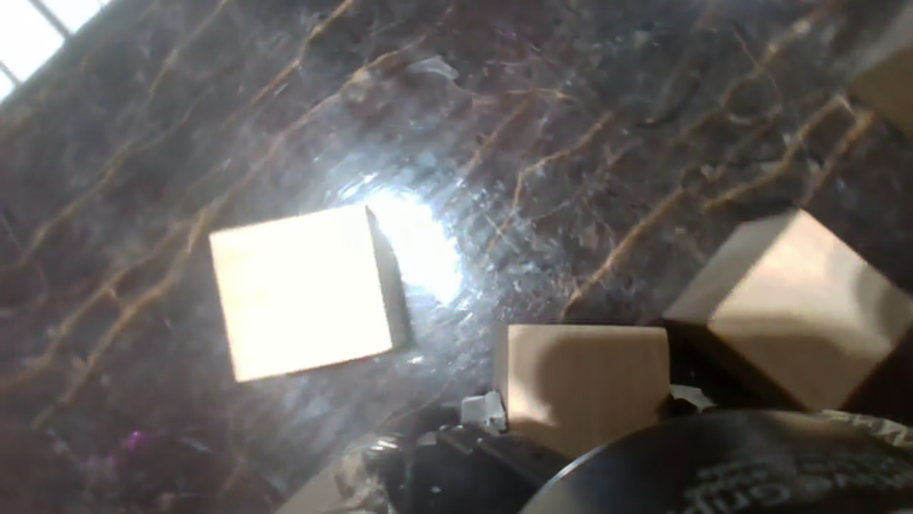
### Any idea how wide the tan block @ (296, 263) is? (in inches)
2.0 in

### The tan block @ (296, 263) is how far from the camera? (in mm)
205 mm

